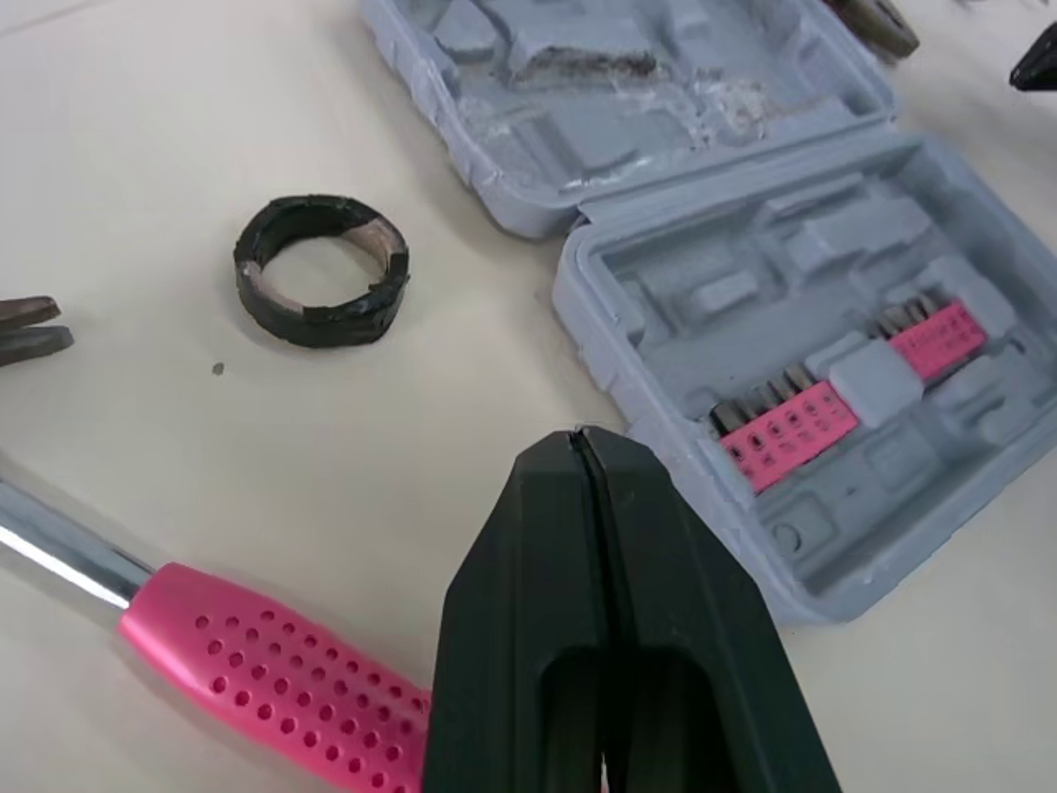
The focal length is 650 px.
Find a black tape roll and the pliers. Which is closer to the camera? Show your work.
Black tape roll: at (360, 321), depth ≈ 16.5 cm
Pliers: at (23, 342), depth ≈ 14.3 cm
Compare the depths: 14.3 < 16.5
Closer to the camera: pliers
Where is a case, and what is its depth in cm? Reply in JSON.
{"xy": [732, 177], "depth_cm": 21.8}
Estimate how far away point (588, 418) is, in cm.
17.9
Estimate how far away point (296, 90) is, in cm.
21.0
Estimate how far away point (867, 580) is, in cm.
16.3
